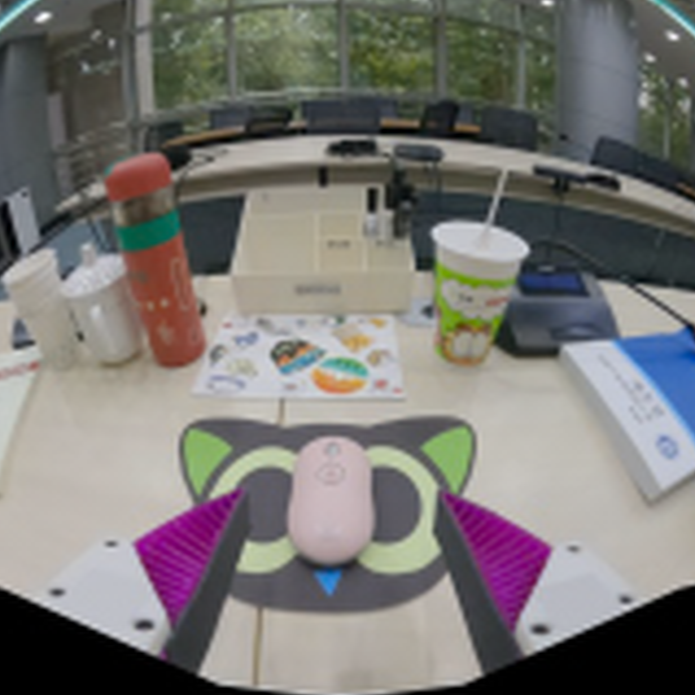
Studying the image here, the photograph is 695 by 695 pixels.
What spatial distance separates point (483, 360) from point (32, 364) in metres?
0.562

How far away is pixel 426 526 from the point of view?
0.818 feet

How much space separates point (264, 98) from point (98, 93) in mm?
2379

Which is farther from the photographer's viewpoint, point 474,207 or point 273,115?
point 273,115

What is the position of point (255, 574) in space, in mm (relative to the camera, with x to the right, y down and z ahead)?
(-61, 152, 219)

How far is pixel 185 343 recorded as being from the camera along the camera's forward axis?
14.88 inches

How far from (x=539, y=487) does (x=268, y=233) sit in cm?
42.8

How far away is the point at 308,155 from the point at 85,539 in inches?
61.00

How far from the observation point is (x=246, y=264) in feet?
1.539

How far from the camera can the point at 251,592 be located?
0.683 ft

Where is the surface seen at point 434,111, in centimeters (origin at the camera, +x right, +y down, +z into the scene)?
(63.1, -169.0, 230.9)

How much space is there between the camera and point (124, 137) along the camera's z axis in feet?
11.905

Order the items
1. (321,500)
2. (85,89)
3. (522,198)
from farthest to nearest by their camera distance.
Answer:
(85,89)
(522,198)
(321,500)

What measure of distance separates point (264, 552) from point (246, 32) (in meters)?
5.337

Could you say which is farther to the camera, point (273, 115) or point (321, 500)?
point (273, 115)

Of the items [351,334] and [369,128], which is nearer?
[351,334]

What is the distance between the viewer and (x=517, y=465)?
0.951ft

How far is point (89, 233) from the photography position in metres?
3.253

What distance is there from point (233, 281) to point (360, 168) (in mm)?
1094

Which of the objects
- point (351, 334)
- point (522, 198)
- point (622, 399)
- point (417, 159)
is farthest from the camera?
point (522, 198)

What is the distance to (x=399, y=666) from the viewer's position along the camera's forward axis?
168 mm

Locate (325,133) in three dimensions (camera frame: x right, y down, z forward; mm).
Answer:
(-141, -1434, 2275)

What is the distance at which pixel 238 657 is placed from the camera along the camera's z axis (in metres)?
0.169
